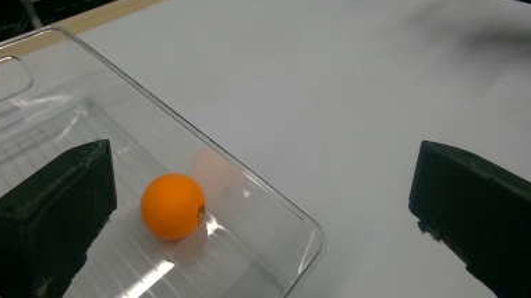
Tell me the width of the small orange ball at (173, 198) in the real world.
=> 3.9 cm
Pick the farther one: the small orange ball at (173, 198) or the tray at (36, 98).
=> The tray
